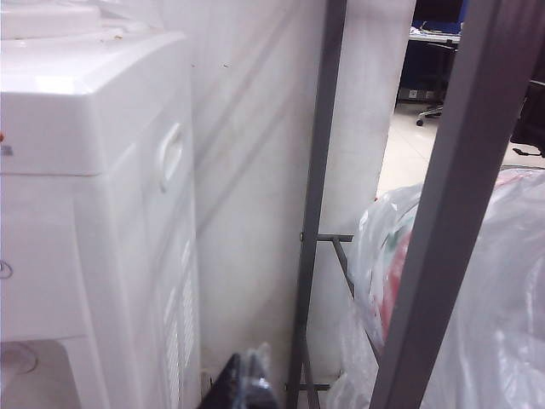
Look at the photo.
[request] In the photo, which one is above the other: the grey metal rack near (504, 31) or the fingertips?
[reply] The grey metal rack near (504, 31)
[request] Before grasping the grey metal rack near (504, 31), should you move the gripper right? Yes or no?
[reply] Yes
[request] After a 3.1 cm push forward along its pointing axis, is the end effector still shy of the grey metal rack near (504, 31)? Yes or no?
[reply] Yes
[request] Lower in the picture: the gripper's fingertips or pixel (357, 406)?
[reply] Pixel (357, 406)
